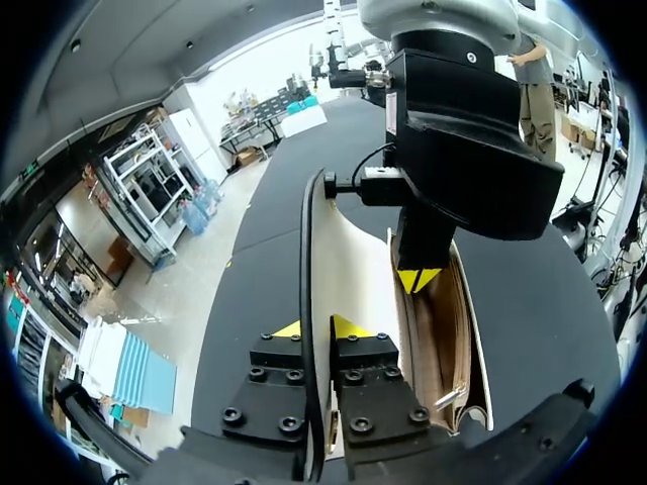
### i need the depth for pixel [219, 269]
approximately 6.7 ft

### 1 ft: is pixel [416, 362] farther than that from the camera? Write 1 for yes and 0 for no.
0

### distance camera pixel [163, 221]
approximately 9.2 ft

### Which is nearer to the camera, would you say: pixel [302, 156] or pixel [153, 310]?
pixel [302, 156]

